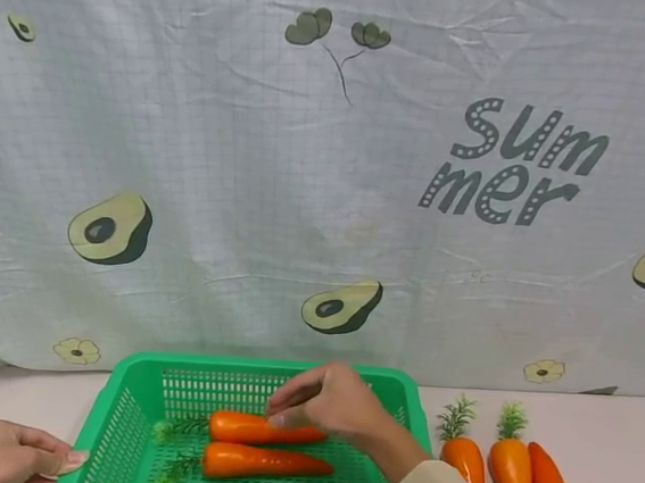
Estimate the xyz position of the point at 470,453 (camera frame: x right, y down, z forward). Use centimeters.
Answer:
(17.0, 26.9, 60.5)

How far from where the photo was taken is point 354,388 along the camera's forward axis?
49.9 centimetres

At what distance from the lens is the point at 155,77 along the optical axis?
0.462 metres

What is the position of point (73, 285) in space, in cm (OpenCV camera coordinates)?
(-27.9, 5.4, 59.6)

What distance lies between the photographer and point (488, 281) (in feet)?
2.050

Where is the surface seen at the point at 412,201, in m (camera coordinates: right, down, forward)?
(0.089, -0.043, 0.560)

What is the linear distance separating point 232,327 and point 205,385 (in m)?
0.083

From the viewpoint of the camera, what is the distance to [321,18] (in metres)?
0.463

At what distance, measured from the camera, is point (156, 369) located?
0.612 m

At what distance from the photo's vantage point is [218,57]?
46.2 cm

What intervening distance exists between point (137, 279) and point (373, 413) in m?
0.309

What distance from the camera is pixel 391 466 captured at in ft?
1.446

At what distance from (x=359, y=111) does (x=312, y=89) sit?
48mm

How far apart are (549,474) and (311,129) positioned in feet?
1.620

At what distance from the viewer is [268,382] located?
0.628 m

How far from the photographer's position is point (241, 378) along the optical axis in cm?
62.3
